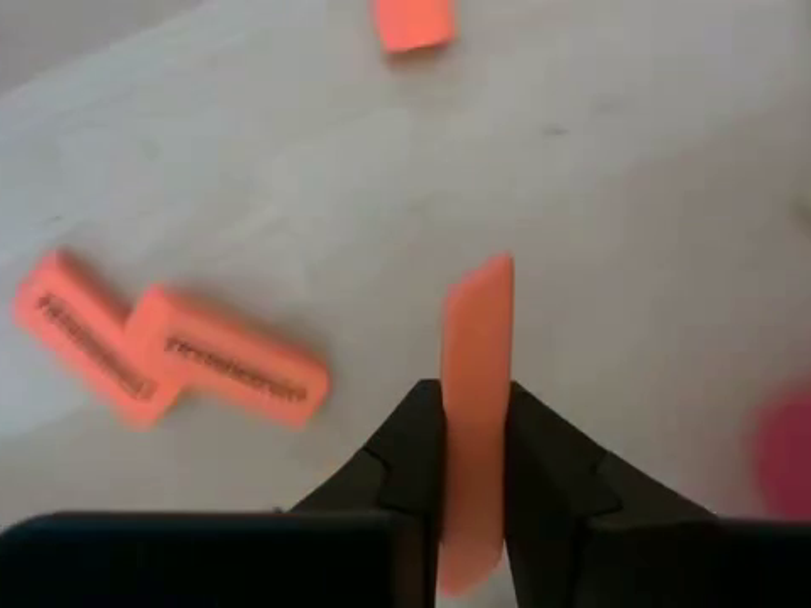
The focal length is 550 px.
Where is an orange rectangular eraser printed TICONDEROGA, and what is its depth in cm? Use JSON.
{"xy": [71, 313], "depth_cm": 15.5}
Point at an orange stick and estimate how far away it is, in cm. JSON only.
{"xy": [477, 348], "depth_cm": 9.0}
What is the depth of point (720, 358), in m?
0.173
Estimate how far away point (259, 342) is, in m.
0.165
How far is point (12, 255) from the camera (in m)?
0.164
